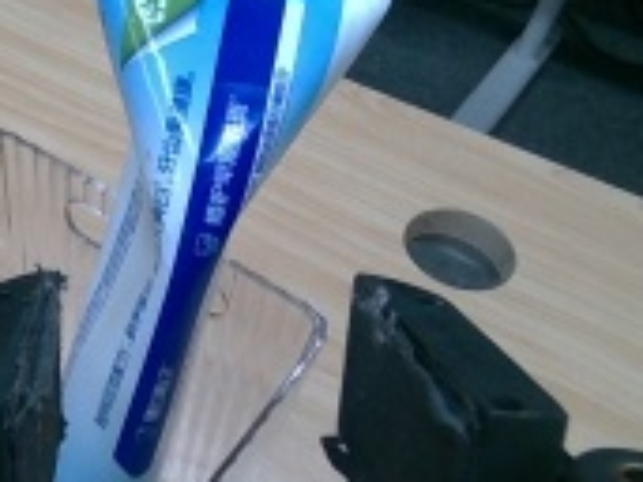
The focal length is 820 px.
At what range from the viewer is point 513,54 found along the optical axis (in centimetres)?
167.0

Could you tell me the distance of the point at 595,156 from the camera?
1.545 m

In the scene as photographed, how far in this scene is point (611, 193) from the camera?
43.6 centimetres

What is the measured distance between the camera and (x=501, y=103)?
1.560 meters

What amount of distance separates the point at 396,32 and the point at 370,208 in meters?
1.371

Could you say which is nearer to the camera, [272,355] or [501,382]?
[501,382]

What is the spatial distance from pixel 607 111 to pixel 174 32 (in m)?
1.595

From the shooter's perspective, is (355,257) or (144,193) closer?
(144,193)

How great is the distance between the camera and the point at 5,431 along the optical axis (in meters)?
0.067

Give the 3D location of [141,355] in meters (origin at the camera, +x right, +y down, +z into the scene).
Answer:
(-0.037, 0.024, 0.164)

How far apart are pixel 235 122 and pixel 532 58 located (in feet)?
5.204

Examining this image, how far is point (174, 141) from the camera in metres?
0.151

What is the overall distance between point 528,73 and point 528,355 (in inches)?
53.26

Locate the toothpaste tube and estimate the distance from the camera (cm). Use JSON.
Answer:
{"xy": [189, 182], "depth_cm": 15.3}

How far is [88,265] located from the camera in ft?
0.736

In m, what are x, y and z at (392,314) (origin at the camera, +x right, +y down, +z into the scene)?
(0.008, 0.008, 0.096)

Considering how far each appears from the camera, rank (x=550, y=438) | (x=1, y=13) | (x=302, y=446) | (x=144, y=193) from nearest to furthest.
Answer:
(x=550, y=438) < (x=144, y=193) < (x=302, y=446) < (x=1, y=13)

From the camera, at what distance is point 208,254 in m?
0.158
